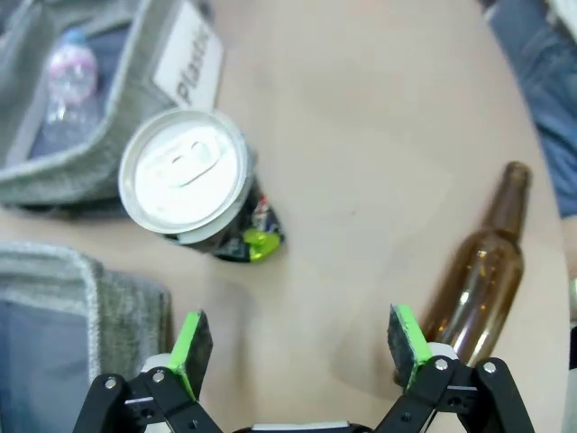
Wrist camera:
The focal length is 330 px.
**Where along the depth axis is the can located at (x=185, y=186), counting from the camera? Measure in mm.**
The z-distance from the camera to the can located at (x=185, y=186) is 122 millimeters.

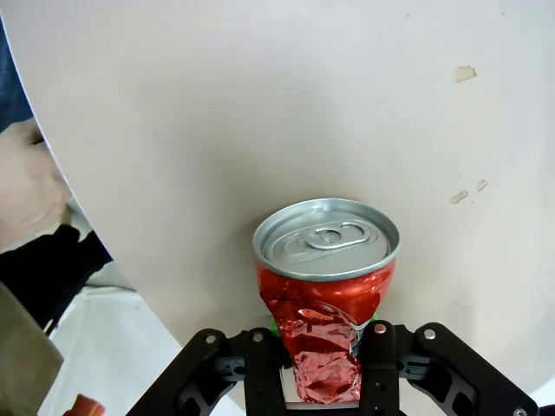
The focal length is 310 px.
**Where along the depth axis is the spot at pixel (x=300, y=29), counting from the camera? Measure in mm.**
The z-distance from the camera to the spot at pixel (x=300, y=29) is 106 millimeters.

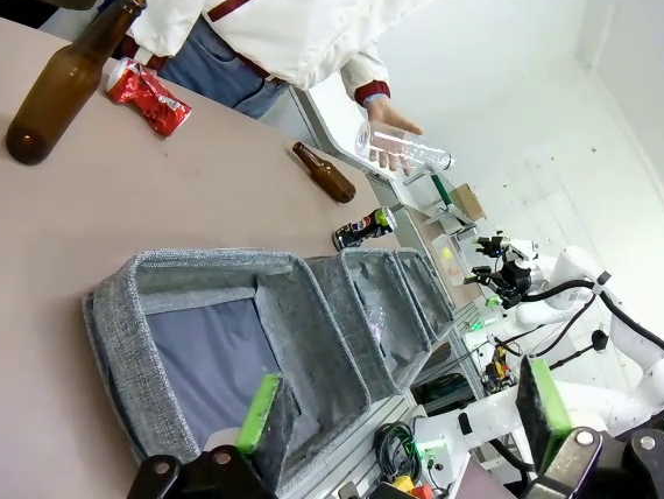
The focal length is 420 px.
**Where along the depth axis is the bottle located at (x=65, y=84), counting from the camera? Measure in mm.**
The z-distance from the camera to the bottle located at (x=65, y=84) is 283 millimeters.

